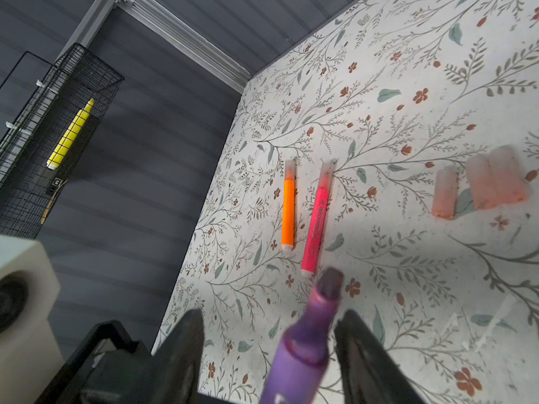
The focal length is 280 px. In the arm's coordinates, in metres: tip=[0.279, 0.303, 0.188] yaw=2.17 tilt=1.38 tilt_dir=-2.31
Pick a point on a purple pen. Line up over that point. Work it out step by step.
Purple pen: at (308, 348)
Going straight down, the gripper lands at: (483, 391)
Error right in the image ≈ 0.016 m (measured in the arm's xy plane; from this camera angle, the point appears left of the landing spot)
Error up in the image ≈ -0.010 m (measured in the arm's xy plane; from this camera angle, the point appears above the landing spot)
Image right, in the arm's axes = (cos(yaw), sin(yaw)) = (cos(2.17), sin(2.17)) = (-0.564, 0.826)
Image up, in the arm's axes = (-sin(yaw), cos(yaw)) = (-0.826, -0.564)
Move = error right × image right + error up × image up = 0.016 × (-0.564, 0.826) + (-0.010) × (-0.826, -0.564) = (-0.001, 0.019) m
Goal = tip + move = (0.279, 0.303) + (-0.001, 0.019) = (0.278, 0.322) m
Length of the move = √((-0.001)² + 0.019²) = 0.019 m
Lined up already (within 0.02 m)? 0.019 < 0.02, so yes
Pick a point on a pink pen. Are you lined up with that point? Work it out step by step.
Pink pen: at (316, 219)
Going straight down, the gripper lands at: (483, 391)
Error right in the image ≈ -0.096 m
Error up in the image ≈ 0.165 m
Image right, in the arm's axes = (cos(yaw), sin(yaw)) = (cos(2.17), sin(2.17)) = (-0.564, 0.826)
Image up, in the arm's axes = (-sin(yaw), cos(yaw)) = (-0.826, -0.564)
Move = error right × image right + error up × image up = -0.096 × (-0.564, 0.826) + 0.165 × (-0.826, -0.564) = (-0.082, -0.172) m
Goal = tip + move = (0.279, 0.303) + (-0.082, -0.172) = (0.197, 0.131) m
Length of the move = √((-0.082)² + (-0.172)²) = 0.191 m
Lined up (within 0.02 m)? 0.191 ≥ 0.02, so no
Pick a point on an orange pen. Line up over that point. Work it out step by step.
Orange pen: at (288, 209)
Going straight down, the gripper lands at: (483, 391)
Error right in the image ≈ -0.139 m
Error up in the image ≈ 0.205 m
Image right, in the arm's axes = (cos(yaw), sin(yaw)) = (cos(2.17), sin(2.17)) = (-0.564, 0.826)
Image up, in the arm's axes = (-sin(yaw), cos(yaw)) = (-0.826, -0.564)
Move = error right × image right + error up × image up = -0.139 × (-0.564, 0.826) + 0.205 × (-0.826, -0.564) = (-0.091, -0.230) m
Goal = tip + move = (0.279, 0.303) + (-0.091, -0.230) = (0.188, 0.073) m
Length of the move = √((-0.091)² + (-0.230)²) = 0.247 m
Lined up already (within 0.02 m)? 0.247 ≥ 0.02, so no
